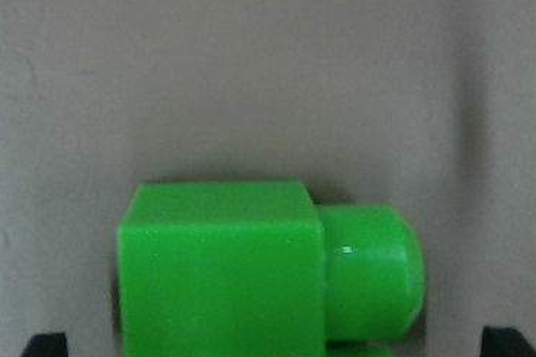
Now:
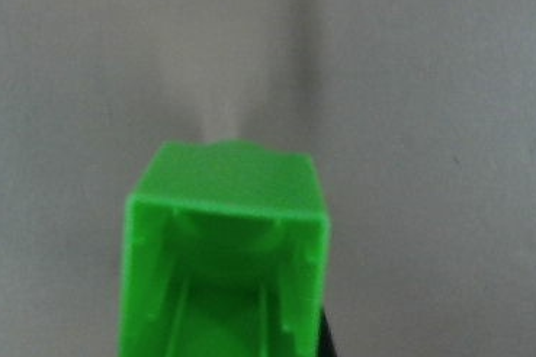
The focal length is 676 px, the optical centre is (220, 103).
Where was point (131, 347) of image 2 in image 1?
out of view
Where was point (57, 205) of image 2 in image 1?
hidden
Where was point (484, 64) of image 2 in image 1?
out of view
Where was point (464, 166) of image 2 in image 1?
out of view
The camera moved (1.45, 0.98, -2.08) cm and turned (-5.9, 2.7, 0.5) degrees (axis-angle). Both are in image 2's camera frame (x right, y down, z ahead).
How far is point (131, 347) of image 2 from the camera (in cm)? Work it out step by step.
Match in image 1: out of view, so can't triangulate
Depth ≈ 12.5 cm
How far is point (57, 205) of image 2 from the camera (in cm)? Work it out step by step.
Match in image 1: hidden, so can't triangulate
Depth ≈ 18.3 cm
